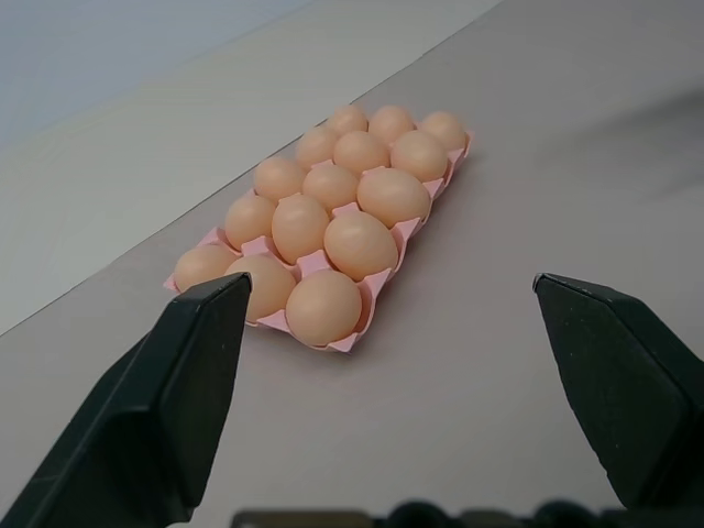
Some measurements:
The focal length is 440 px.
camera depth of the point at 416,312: 25.9 centimeters
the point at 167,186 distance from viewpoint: 41.7 centimeters
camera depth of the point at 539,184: 32.1 centimeters
